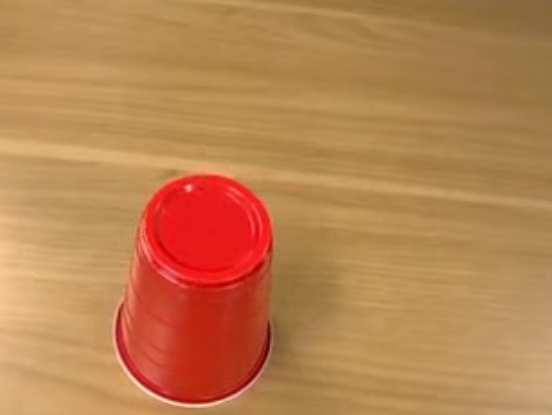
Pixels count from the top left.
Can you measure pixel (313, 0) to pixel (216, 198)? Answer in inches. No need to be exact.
about 13 inches
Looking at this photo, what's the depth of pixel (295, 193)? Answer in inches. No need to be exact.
about 19 inches
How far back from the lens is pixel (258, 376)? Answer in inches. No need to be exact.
about 16 inches
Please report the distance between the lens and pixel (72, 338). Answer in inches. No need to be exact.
about 16 inches
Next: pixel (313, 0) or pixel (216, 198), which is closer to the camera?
pixel (216, 198)
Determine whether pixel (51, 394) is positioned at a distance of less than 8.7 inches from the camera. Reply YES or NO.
NO
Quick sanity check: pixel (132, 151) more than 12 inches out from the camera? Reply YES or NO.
YES
